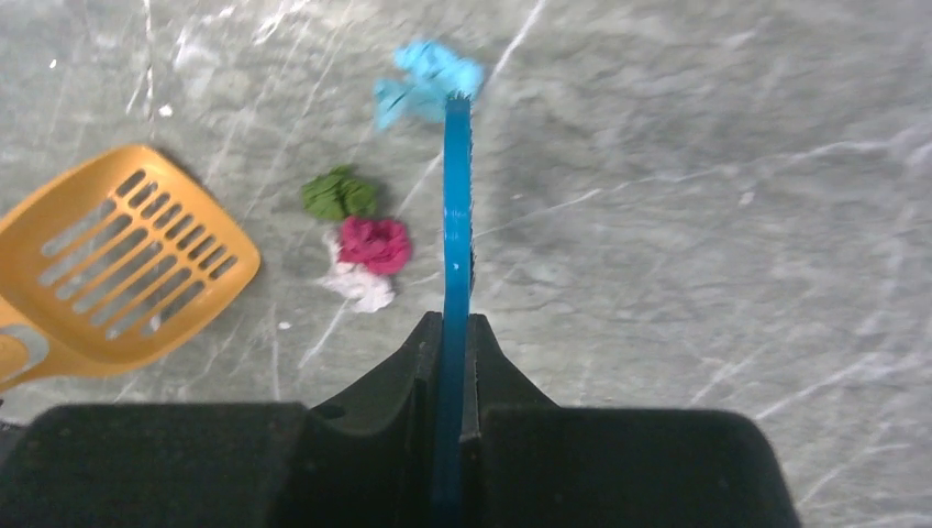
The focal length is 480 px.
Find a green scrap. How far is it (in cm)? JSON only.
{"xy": [337, 197], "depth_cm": 26.6}
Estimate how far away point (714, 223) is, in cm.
27.4
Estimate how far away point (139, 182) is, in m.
0.268
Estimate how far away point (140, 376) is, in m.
0.332
